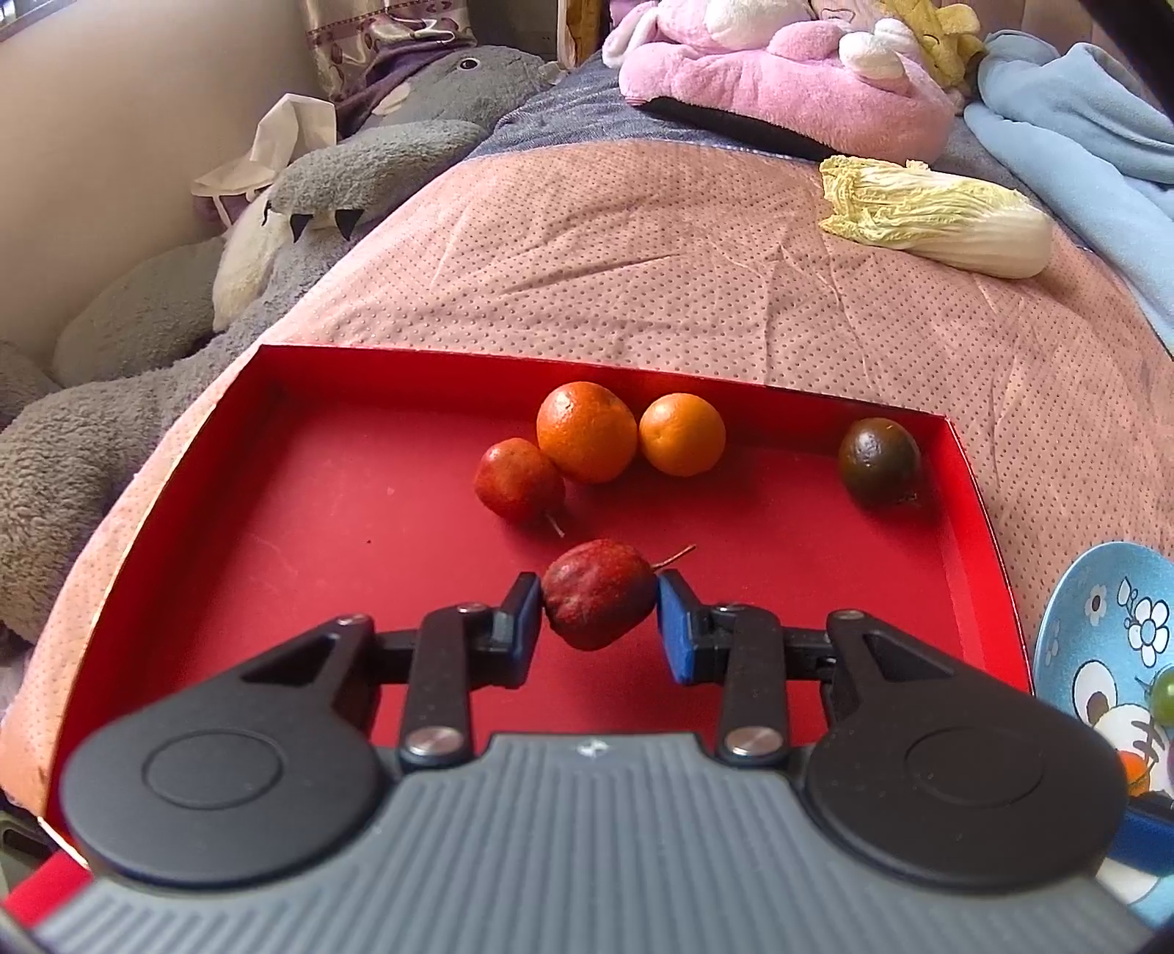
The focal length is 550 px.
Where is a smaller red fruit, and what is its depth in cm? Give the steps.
Position in the image: (518, 479)
Edges: (485, 452), (552, 514)
Span in pixels = sqrt((552 - 485)**2 + (514 - 452)**2) = 91 px
Physical span ~ 3.3 cm
Distance from the camera = focal length * physical span / span in pixels = 550 * 3.3 / 91 = 19.9 cm
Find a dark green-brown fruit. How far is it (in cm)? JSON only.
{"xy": [879, 461], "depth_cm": 20.0}
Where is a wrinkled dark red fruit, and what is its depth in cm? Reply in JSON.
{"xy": [588, 617], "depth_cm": 13.9}
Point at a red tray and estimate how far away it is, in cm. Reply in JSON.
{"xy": [331, 529], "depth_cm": 19.9}
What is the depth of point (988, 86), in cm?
67.8
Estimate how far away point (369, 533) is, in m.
0.199
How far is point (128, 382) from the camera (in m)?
0.533
